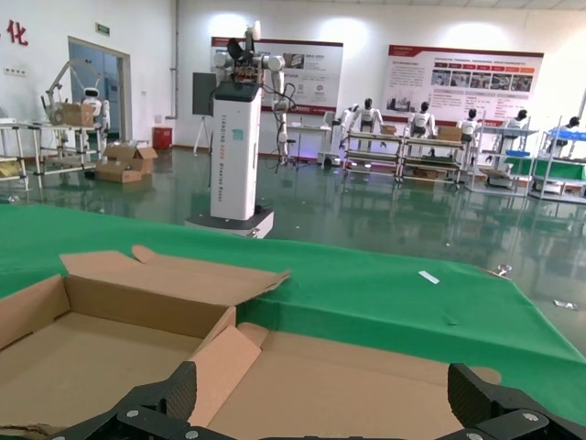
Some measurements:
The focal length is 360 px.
Which object lies further away from the lens, the spot at [113, 182] or the spot at [142, 272]?

Looks like the spot at [113, 182].

What's the distance from my viewpoint to the spot at [524, 261]? Roughly is fine.

Looks like 3.0 m.

How much distance separates the camera from the spot at [384, 145]? Roughly is fine.

The spot at [384, 145] sits about 6.0 m away.

